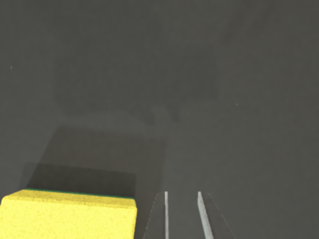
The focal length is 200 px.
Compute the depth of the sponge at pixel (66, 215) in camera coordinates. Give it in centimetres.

About 14.8cm.

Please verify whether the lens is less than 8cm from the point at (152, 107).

No

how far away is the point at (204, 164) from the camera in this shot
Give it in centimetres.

Roughly 20.8cm from the viewpoint.

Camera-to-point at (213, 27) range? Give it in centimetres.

The camera is 23.6cm from the point at (213, 27).

